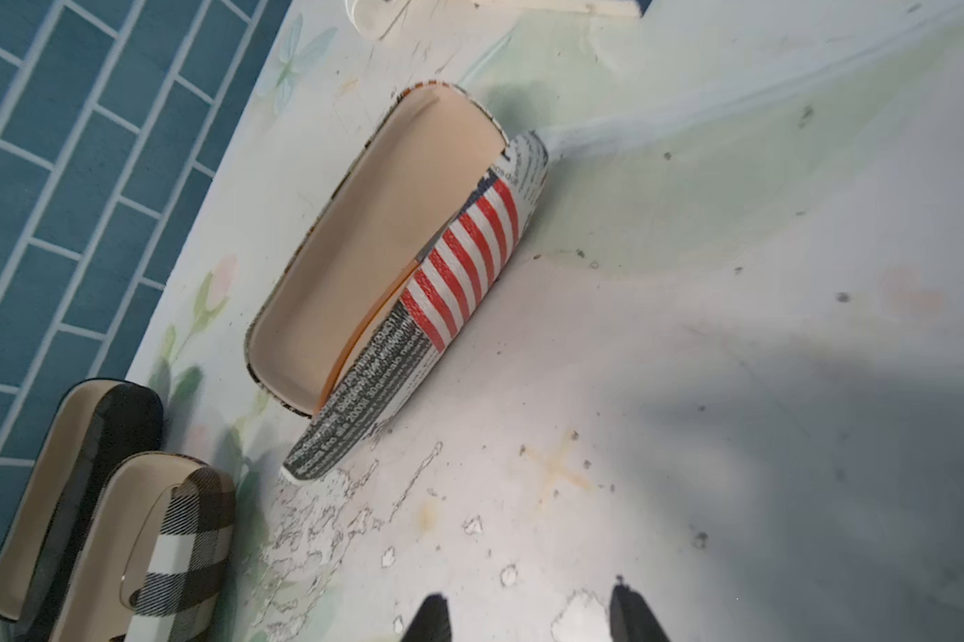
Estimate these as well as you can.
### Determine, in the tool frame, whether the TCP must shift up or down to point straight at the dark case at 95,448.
Down

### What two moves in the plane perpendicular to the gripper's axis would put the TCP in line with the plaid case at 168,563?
0.167 meters to the left / 0.096 meters down

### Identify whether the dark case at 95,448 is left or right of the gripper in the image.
Left

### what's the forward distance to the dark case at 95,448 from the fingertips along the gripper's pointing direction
Approximately 0.170 meters

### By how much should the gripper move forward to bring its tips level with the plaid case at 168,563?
Approximately 0.087 meters

